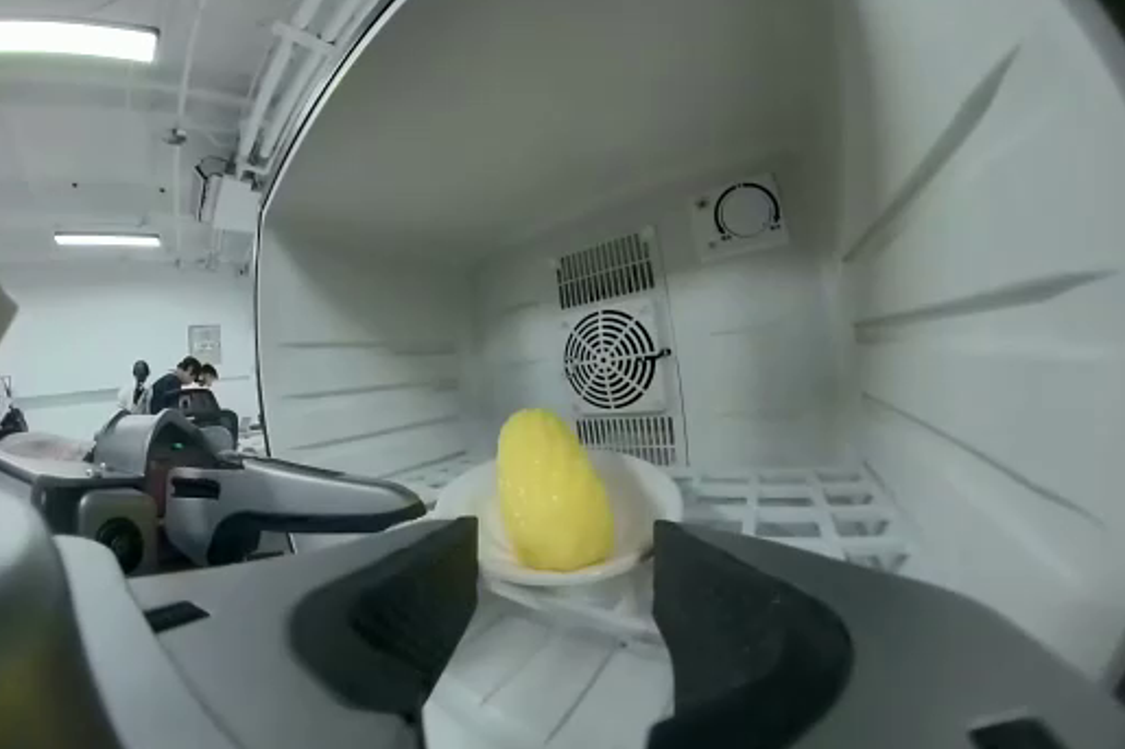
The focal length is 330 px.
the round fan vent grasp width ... 8.2cm
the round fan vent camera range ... 26.8cm
